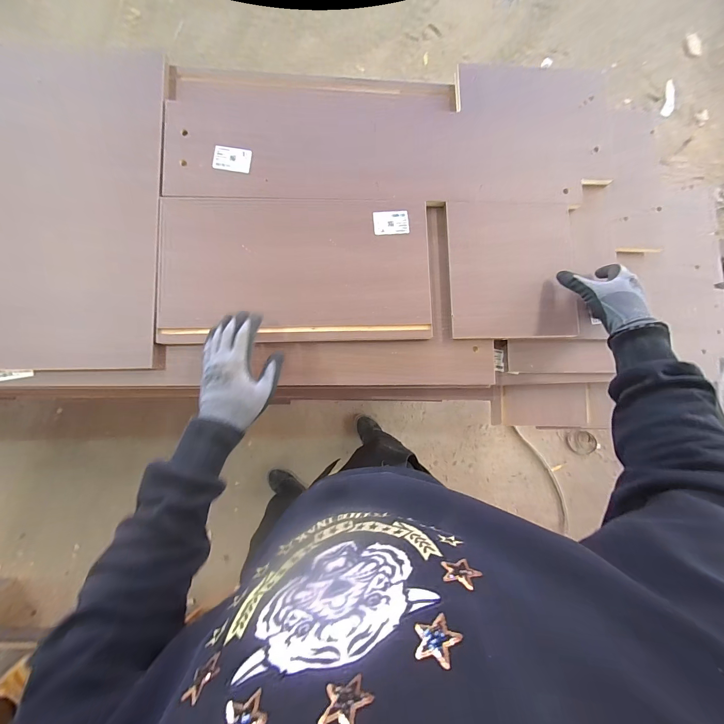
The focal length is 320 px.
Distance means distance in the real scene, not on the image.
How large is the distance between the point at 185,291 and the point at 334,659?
1.709ft

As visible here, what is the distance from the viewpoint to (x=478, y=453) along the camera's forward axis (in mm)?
1490

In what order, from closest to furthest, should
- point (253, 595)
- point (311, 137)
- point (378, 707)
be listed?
point (378, 707) → point (253, 595) → point (311, 137)

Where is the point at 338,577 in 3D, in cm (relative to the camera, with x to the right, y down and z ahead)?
(-1.9, 17.4, 26.0)

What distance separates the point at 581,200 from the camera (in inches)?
23.91

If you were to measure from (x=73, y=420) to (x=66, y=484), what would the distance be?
10.49 inches

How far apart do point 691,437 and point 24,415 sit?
6.399 feet

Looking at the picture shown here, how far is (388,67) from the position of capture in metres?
1.627

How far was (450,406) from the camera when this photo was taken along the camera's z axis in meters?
1.487

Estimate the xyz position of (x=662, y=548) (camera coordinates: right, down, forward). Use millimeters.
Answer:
(229, 142, 245)

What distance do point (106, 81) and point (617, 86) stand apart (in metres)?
2.556

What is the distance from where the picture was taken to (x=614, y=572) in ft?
0.715

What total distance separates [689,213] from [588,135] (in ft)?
1.008

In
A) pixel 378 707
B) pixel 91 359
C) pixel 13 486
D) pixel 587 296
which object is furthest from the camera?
pixel 13 486

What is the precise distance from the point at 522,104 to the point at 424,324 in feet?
1.522

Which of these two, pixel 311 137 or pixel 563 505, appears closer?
pixel 311 137

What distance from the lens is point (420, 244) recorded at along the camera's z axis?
0.562 meters

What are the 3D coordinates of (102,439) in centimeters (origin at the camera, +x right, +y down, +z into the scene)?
(-109.2, 32.7, 135.4)

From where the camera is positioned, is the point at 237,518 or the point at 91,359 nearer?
the point at 91,359

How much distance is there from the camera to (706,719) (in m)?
0.138

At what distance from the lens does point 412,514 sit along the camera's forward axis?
1.127 ft

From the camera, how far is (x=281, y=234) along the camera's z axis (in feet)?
1.799

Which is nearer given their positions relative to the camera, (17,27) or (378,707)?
(378,707)
